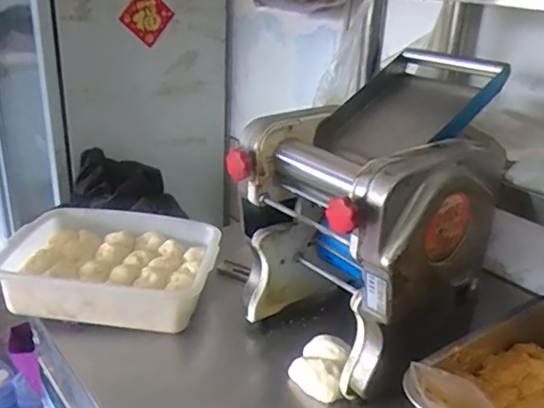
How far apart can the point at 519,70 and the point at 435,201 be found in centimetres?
54.4

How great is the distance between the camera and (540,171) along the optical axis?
830mm

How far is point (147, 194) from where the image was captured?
152.6 centimetres

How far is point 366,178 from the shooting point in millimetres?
677

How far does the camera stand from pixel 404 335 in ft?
2.51

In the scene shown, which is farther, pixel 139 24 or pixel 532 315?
pixel 139 24

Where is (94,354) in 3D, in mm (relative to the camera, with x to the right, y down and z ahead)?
(-283, 240, 905)

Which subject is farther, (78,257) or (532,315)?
(78,257)

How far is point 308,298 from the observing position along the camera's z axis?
1017mm

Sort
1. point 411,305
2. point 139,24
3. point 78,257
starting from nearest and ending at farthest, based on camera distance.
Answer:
1. point 411,305
2. point 78,257
3. point 139,24

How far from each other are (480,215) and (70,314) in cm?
65.7

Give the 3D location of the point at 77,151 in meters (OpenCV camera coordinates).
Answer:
(-0.599, -0.162, 1.749)

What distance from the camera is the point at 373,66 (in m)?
1.00

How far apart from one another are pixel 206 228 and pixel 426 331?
1.608 feet

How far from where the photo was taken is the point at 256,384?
37.42 inches

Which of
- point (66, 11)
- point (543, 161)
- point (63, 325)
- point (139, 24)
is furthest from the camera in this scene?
point (139, 24)

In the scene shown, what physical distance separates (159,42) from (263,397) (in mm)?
1177

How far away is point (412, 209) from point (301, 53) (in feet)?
3.10

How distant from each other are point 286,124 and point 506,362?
17.78 inches

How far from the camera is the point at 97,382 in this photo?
906 mm

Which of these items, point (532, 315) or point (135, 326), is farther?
point (135, 326)

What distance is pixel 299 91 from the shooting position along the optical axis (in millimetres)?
1553

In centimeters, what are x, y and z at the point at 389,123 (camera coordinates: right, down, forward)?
(18.8, -12.9, 89.9)
